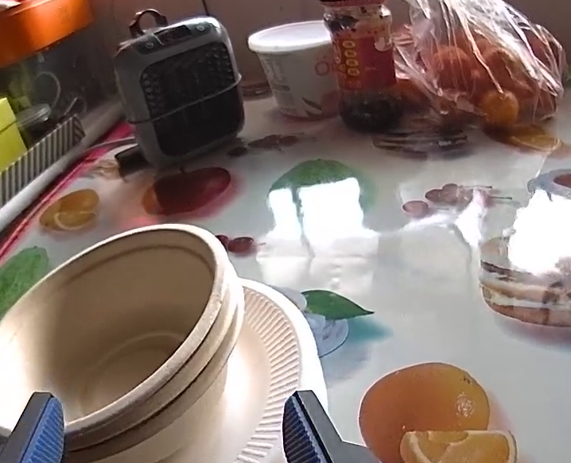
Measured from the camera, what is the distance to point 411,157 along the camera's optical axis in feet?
1.378

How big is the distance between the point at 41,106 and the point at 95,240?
0.347 m

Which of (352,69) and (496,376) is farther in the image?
(352,69)

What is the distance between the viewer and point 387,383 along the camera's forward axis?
235 millimetres

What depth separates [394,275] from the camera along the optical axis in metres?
0.300

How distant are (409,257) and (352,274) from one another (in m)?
0.040

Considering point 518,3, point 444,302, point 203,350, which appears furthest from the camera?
point 518,3

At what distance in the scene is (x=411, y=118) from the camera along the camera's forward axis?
48.7 cm

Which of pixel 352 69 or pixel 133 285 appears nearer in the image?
pixel 133 285

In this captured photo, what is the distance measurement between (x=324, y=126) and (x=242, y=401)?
13.80 inches

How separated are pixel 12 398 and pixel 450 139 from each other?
412 mm

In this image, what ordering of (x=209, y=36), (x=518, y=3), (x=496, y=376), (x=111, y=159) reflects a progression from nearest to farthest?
(x=496, y=376), (x=209, y=36), (x=111, y=159), (x=518, y=3)

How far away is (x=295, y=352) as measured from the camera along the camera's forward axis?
0.214 metres

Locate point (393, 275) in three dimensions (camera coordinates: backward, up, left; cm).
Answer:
(-30.1, -2.6, -6.8)

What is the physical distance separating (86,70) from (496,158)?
0.638 metres

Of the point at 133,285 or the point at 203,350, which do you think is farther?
the point at 133,285

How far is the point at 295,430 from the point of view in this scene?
0.355ft

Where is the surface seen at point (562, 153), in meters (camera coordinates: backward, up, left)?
(-0.394, 0.074, -0.258)

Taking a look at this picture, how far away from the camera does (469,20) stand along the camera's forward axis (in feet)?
1.441

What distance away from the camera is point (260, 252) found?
1.115ft

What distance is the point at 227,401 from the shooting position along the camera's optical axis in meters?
0.217

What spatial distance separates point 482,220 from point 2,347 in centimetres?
31.4

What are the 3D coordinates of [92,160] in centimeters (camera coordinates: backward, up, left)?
(-55.1, 8.9, 22.8)
